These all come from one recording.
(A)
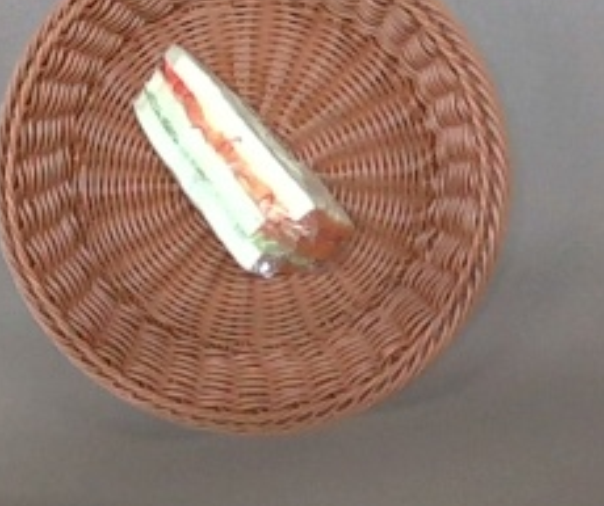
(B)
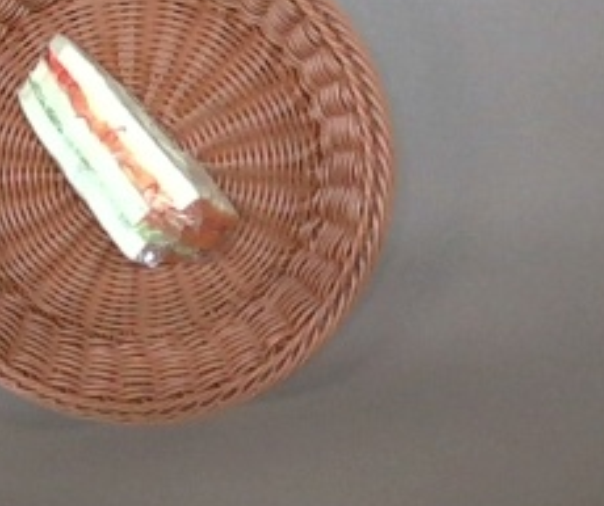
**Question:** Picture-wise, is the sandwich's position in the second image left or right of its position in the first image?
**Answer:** left

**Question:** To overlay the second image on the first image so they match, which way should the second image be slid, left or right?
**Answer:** right

